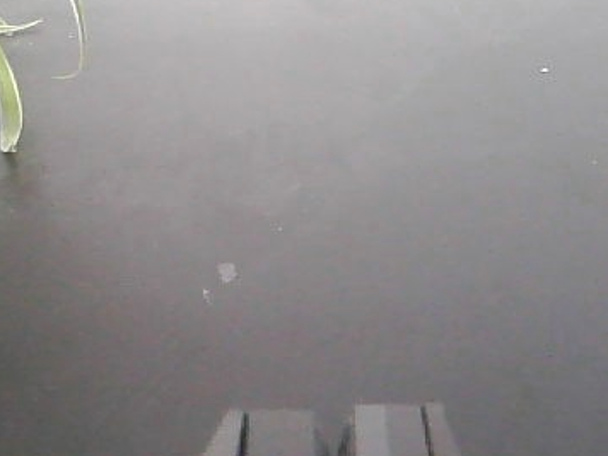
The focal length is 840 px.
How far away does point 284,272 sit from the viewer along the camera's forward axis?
0.377m

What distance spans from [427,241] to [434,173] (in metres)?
0.064

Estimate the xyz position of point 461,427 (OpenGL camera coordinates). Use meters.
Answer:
(0.056, -0.071, -0.294)

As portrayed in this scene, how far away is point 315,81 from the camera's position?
54.7 cm

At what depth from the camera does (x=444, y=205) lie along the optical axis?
41.4 cm

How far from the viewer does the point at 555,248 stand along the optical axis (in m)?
0.379

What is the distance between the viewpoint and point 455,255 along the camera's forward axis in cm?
38.0

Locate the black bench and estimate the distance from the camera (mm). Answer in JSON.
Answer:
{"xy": [489, 221], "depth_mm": 401}

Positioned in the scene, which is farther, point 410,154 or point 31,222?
point 410,154

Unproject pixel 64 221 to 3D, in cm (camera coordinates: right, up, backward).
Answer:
(-11.9, 0.3, -42.4)

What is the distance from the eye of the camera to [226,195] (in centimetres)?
43.6

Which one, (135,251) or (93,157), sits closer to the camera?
(135,251)

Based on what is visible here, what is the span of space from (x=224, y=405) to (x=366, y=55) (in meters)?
0.331

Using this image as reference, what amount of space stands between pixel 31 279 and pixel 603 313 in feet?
0.817

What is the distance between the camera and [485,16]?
624 mm

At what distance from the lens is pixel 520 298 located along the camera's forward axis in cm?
35.1

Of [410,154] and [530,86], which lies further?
[530,86]

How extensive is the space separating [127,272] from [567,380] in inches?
7.73
